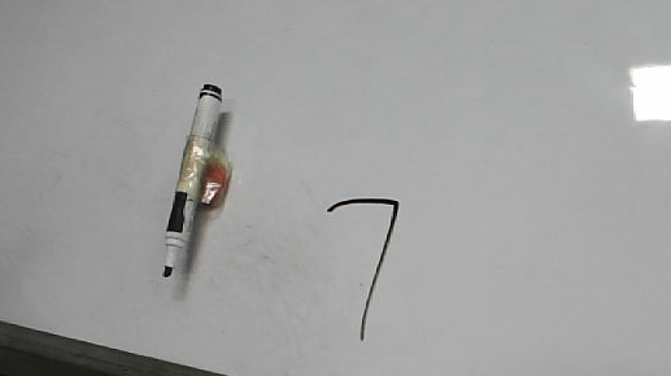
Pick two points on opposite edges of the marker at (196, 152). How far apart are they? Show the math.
True span ~ 13.5 cm
Edges: (167, 276), (212, 85)
Apparent span = sqrt((212 - 167)**2 + (276 - 85)**2) = 196 px
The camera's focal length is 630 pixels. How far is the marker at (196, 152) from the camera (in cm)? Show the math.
Distance = focal length * true span / apparent span = 630 * 13.5 / 196 = 43.4 cm
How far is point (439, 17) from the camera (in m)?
0.391
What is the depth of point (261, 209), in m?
0.422
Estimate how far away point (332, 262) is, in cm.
38.3
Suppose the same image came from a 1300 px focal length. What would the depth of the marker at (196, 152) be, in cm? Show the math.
Distance = focal length * true span / apparent span = 1300 * 13.5 / 196 = 89.5 cm
